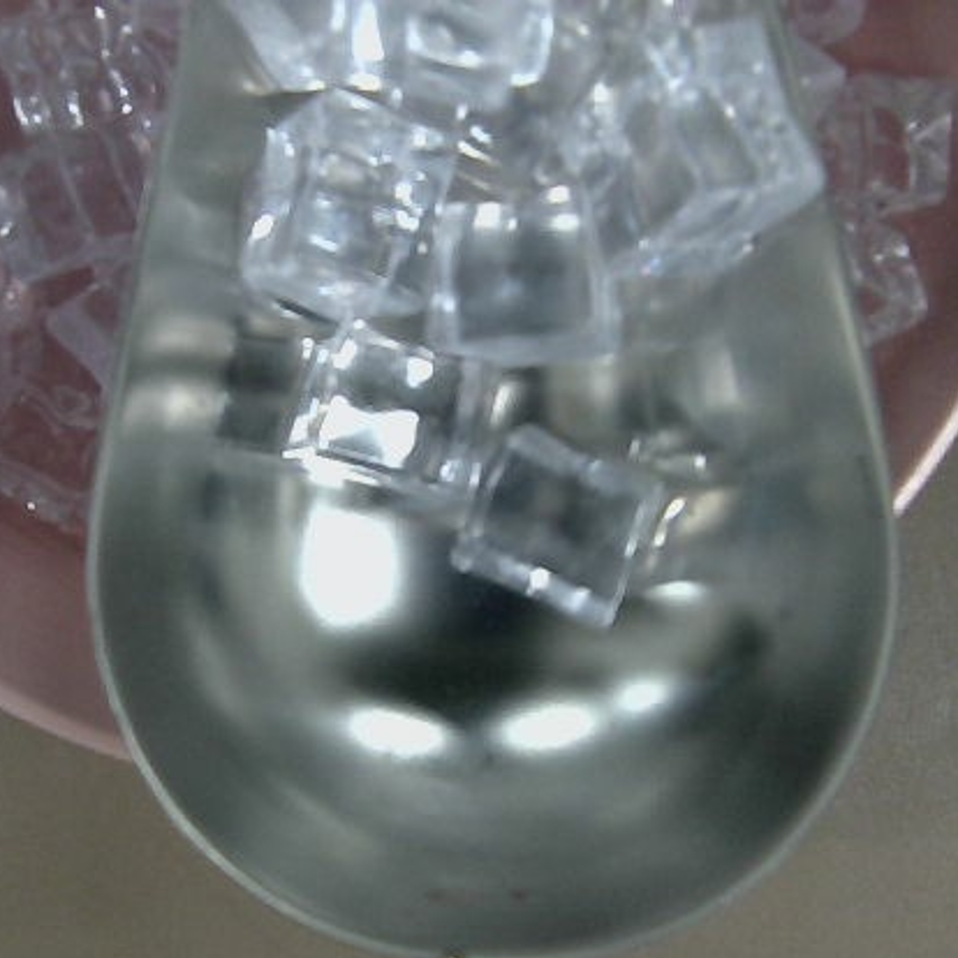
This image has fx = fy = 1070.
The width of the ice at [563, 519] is 2 centimeters.
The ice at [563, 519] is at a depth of 14 centimeters.
